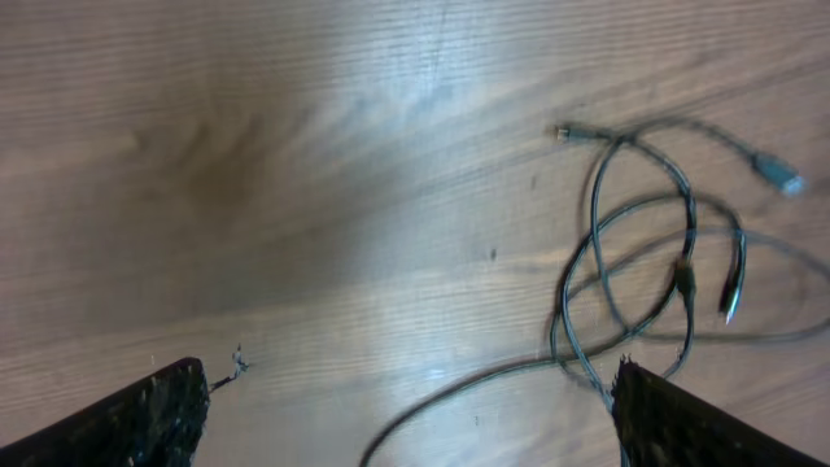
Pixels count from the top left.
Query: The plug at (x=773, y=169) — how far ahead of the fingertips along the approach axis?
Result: 22.7 cm from the fingertips.
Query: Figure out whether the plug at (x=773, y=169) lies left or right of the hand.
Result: Right, I think.
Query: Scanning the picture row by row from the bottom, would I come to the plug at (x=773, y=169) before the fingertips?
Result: No.
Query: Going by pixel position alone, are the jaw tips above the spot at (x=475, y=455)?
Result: Yes.
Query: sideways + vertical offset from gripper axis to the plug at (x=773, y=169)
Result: It's 26.3 cm to the right and 2.0 cm down in the gripper's frame.
